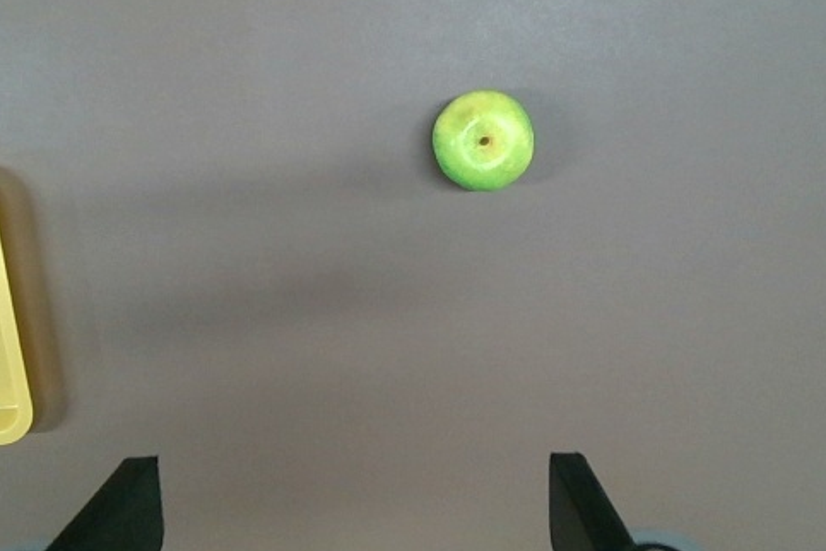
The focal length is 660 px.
Next target the apple: what gripper-frame move gets the fingertips there (centimetres)? Positive means right and down and forward.
=> +8.1, -8.5, +36.5
